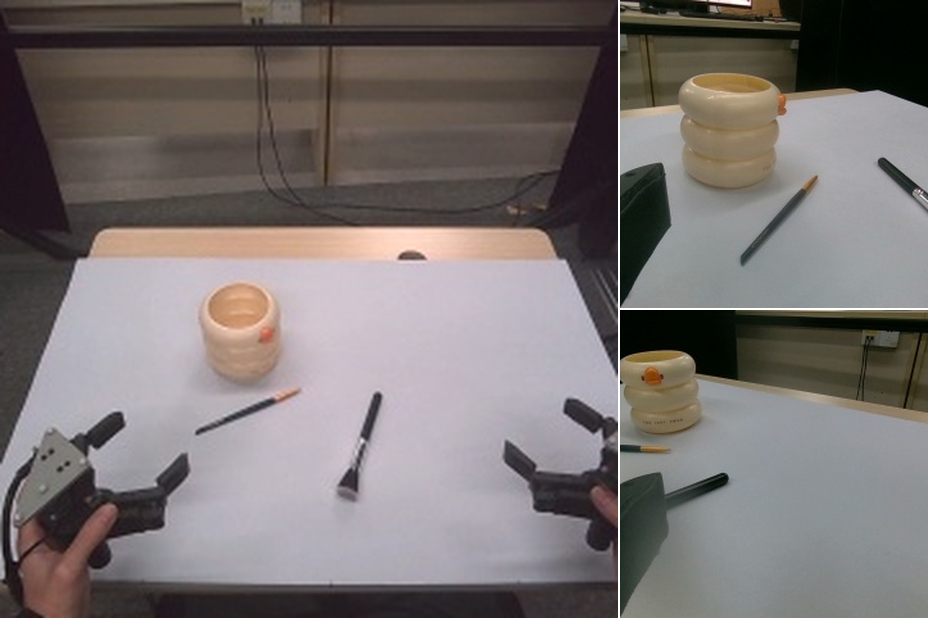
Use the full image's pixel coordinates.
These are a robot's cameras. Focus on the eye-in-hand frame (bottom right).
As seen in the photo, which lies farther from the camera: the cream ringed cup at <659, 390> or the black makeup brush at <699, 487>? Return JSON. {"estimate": "cream ringed cup"}
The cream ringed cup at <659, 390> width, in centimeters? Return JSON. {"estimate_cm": 9.8}
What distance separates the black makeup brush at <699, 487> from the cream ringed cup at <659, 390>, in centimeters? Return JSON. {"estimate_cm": 16.6}
